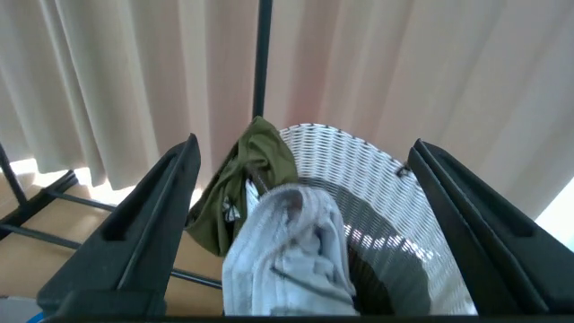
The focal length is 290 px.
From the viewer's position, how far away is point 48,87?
0.789 meters

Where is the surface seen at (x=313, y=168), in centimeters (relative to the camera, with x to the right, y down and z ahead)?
(7.0, 1.7, 72.7)

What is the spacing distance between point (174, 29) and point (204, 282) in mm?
626

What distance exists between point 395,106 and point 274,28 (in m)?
0.377

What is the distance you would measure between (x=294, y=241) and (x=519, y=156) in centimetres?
71.8

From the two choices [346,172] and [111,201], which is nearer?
[346,172]

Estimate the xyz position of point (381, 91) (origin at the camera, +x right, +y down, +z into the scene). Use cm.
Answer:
(25.3, -18.4, 76.9)

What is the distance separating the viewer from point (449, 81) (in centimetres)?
74.1

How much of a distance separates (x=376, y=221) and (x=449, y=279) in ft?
0.656

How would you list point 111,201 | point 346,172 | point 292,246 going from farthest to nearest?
point 111,201 → point 346,172 → point 292,246

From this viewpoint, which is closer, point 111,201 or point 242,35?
point 242,35

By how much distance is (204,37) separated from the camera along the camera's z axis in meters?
0.704

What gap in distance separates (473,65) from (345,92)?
308 millimetres

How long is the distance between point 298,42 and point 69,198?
0.837 m

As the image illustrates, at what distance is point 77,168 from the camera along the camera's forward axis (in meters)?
0.955

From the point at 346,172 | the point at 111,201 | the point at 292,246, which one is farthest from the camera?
the point at 111,201

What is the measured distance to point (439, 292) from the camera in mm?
472

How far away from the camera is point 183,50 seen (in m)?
0.721

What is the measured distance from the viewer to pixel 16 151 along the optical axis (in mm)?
972

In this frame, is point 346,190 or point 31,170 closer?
point 346,190

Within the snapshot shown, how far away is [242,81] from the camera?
0.762m

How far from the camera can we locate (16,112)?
85.3 centimetres

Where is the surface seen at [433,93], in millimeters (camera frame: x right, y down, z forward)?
(390, -177, 767)
